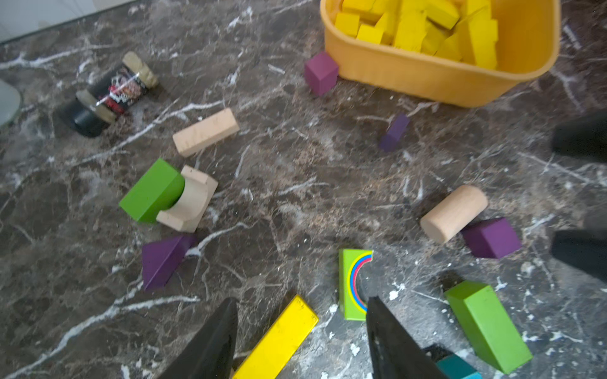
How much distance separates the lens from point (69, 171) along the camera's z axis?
0.261 m

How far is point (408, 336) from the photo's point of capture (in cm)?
7.1

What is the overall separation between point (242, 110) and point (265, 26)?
13.2 cm

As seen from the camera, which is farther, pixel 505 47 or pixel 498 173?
pixel 505 47

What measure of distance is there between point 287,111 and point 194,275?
0.210 metres

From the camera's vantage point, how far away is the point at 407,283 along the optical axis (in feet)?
0.732

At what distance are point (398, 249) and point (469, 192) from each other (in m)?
0.089

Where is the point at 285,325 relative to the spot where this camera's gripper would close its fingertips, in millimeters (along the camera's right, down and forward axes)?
(-14, 72, 107)

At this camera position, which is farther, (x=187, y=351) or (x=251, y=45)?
(x=251, y=45)

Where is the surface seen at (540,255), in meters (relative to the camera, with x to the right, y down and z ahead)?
(0.256, 0.068, 0.227)

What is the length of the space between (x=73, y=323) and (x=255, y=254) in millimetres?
197

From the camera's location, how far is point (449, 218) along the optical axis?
8.23 inches

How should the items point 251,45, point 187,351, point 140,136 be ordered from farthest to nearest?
point 251,45 > point 140,136 > point 187,351

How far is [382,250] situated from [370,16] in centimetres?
28.7

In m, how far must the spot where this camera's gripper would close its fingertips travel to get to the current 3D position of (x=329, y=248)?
0.141

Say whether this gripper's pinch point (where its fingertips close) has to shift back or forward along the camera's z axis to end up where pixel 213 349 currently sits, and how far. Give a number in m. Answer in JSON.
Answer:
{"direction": "back", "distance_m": 0.025}

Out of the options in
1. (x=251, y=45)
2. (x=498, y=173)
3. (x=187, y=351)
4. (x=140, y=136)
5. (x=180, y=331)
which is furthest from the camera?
(x=251, y=45)

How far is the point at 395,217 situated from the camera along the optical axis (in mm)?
239

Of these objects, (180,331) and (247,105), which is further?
(247,105)

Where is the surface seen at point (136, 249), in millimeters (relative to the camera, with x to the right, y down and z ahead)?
(-183, 64, 237)

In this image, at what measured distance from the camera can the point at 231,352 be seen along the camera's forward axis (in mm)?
88

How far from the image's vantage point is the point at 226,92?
0.283 m

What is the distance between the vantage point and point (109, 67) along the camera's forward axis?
29.6 centimetres

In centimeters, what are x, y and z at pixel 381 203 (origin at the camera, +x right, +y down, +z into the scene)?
(9.2, 1.6, 24.4)

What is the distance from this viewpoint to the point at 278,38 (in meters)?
0.302

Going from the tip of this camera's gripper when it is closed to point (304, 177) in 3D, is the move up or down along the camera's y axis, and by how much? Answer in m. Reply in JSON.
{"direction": "up", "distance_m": 0.063}

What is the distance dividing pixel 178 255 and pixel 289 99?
0.706 feet
